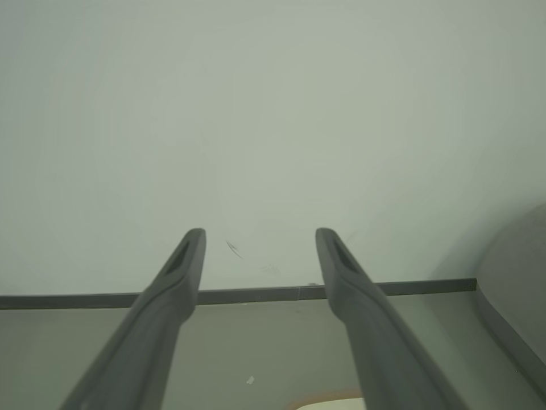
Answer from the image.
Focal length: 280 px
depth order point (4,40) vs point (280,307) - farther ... point (280,307)
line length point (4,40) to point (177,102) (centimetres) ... 25
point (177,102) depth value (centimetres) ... 42
